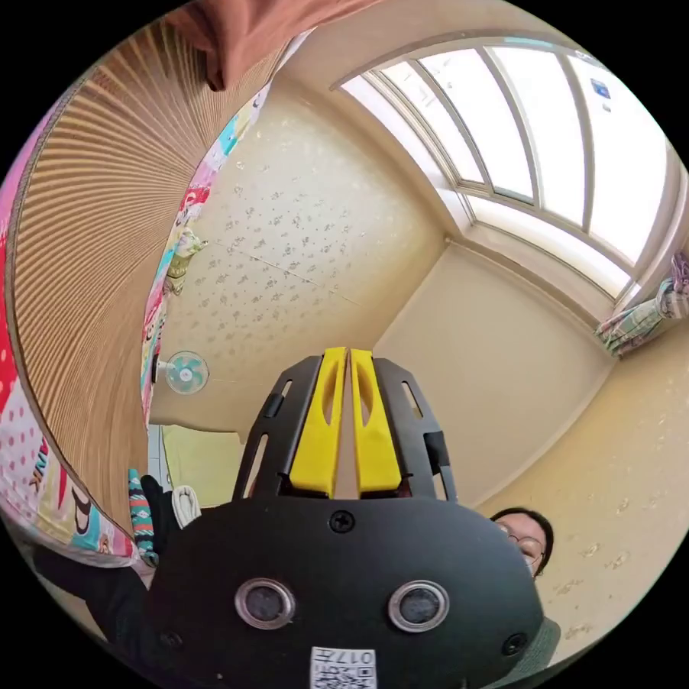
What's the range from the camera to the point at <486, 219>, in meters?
1.89

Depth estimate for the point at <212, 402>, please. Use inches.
83

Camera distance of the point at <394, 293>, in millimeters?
2510

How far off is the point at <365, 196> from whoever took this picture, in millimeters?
1625

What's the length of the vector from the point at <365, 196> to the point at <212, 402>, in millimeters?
2564

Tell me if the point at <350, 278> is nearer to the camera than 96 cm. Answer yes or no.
No

